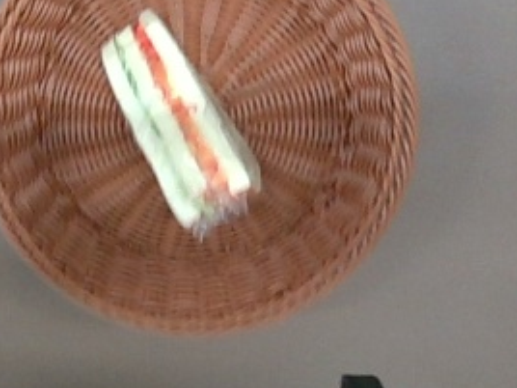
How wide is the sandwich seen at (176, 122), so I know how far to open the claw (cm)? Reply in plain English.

The sandwich seen at (176, 122) is roughly 5.2 cm across.

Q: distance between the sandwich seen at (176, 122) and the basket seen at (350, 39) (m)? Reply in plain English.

The distance of the sandwich seen at (176, 122) from the basket seen at (350, 39) is about 0.141 m.

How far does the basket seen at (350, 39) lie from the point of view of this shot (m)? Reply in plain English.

Looking through the camera, the basket seen at (350, 39) is about 0.503 m away.

